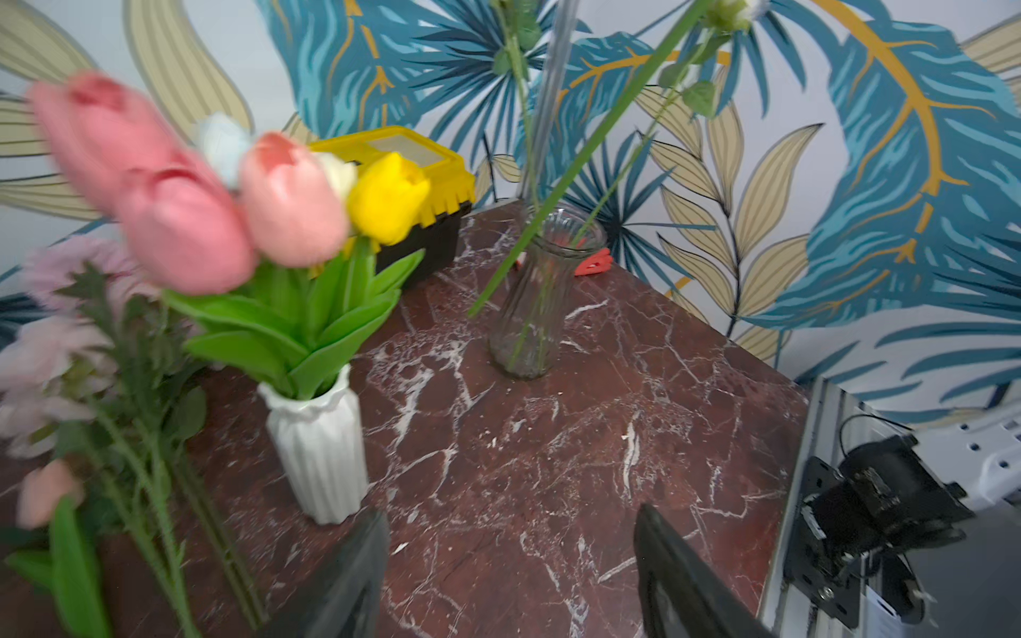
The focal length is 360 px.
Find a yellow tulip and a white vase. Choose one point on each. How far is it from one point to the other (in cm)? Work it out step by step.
Yellow tulip: at (388, 195), depth ~ 17.9 cm
White vase: at (314, 428), depth ~ 24.9 cm
Difference in the image plane ~ 15.0 cm
Depth difference = 24.9 - 17.9 = 7.0 cm
Straight-line distance = sqrt(difference in the image plane**2 + depth difference**2) = sqrt(15.0**2 + 7.0**2) = 16.6 cm
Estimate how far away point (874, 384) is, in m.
0.625
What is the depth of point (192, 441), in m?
0.370
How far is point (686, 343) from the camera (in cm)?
65.9
